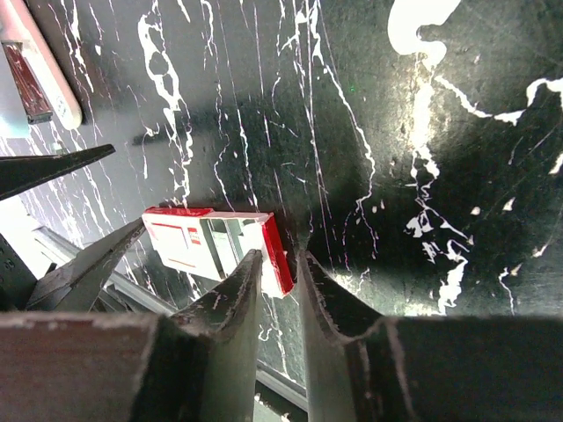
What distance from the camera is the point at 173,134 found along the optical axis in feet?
0.600

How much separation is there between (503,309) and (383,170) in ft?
0.180

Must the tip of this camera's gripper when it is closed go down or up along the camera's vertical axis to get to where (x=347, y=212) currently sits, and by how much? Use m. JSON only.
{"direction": "up", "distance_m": 0.020}

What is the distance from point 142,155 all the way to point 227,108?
0.313 ft

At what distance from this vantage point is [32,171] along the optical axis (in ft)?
0.555

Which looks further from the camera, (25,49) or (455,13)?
(25,49)

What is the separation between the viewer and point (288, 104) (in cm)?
12.5

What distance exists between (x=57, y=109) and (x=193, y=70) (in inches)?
6.36

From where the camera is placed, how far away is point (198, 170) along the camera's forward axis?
0.594ft

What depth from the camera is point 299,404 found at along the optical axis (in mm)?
232

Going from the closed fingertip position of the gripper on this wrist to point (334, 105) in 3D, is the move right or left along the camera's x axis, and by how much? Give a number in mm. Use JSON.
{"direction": "right", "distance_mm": 18}

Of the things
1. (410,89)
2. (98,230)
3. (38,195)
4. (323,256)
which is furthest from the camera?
(38,195)

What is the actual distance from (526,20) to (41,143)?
16.55 inches

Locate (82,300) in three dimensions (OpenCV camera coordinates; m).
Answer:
(-0.109, 0.046, 0.183)

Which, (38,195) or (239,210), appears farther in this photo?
(38,195)

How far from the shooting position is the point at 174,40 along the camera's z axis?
0.152 m

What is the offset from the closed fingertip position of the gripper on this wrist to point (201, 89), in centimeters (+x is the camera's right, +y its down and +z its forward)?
(-3.6, -7.5, 0.4)

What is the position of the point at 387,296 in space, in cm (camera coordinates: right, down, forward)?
(3.9, 3.1, 13.0)

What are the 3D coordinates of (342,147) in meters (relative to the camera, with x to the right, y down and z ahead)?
(0.020, -0.023, 0.117)

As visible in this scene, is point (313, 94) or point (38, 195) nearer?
point (313, 94)

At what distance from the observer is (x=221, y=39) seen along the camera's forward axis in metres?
0.133

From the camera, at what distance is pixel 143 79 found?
7.11 inches

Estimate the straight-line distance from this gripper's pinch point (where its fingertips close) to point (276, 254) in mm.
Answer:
5

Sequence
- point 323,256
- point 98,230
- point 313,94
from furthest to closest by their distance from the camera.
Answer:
point 98,230 → point 323,256 → point 313,94

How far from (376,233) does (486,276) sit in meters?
0.036

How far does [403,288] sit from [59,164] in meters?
0.181

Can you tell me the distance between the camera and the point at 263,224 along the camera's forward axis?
14.8 cm
